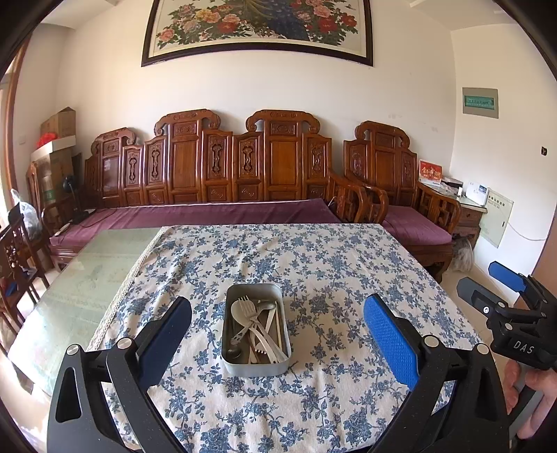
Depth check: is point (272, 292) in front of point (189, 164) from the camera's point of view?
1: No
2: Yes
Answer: 2
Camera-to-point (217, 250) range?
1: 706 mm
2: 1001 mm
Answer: 1
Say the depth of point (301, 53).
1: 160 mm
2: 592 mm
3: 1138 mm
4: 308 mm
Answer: 3
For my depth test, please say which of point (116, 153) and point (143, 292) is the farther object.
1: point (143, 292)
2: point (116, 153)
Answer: 2
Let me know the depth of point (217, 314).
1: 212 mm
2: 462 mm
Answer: 2
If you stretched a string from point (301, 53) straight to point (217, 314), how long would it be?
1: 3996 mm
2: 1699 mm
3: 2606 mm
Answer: 2
